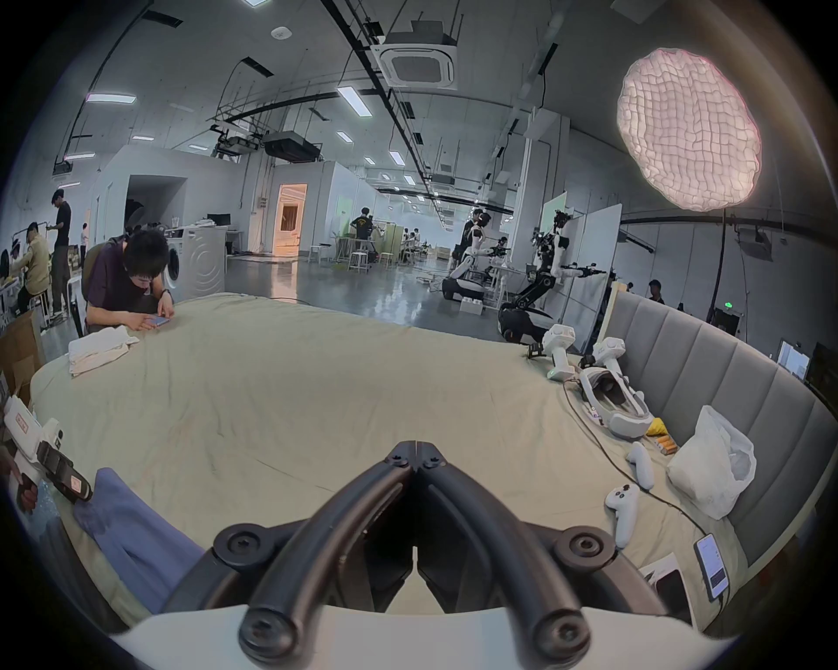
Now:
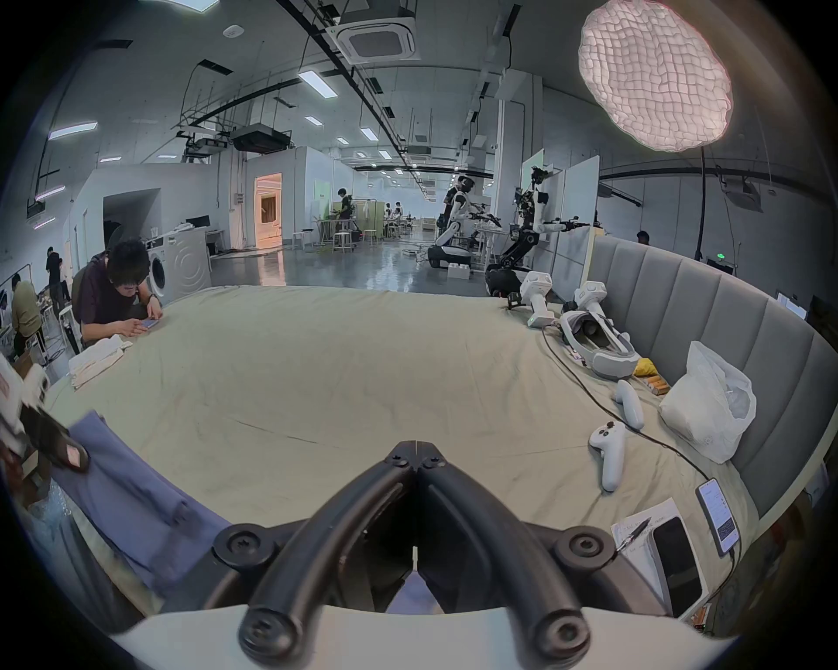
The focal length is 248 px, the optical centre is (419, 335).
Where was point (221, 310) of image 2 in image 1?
[237, 322]
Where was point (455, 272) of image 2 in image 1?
[468, 307]
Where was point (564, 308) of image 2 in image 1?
[582, 361]
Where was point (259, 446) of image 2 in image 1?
[283, 493]
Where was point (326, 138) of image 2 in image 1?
[354, 156]
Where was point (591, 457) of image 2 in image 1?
[606, 517]
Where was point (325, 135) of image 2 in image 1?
[354, 152]
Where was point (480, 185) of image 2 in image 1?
[498, 220]
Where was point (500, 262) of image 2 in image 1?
[514, 302]
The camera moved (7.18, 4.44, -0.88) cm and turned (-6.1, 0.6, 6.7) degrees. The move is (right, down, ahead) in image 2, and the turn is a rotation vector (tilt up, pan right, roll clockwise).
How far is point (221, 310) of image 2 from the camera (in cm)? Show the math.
Same point in image 1: (237, 322)
Lens distortion: too large to triangulate
Depth by eye ≈ 73.3 cm
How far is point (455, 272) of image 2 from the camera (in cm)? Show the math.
Same point in image 1: (468, 307)
Lens distortion: small
Without the rotation = (468, 307) rotated by (6.1, -0.6, -6.7) degrees = (461, 274)
Disparity in x = 461 - 455 = 6 px, too small to triangulate
Depth by eye ≈ 343.1 cm
